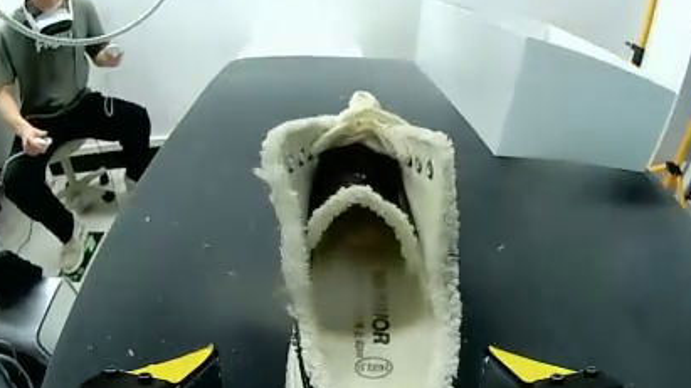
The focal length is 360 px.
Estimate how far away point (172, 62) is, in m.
1.382
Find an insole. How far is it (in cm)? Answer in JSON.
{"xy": [374, 311], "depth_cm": 17.8}
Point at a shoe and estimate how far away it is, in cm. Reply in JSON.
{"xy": [355, 368], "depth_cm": 15.4}
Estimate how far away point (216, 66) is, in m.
1.430
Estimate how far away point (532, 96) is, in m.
0.323
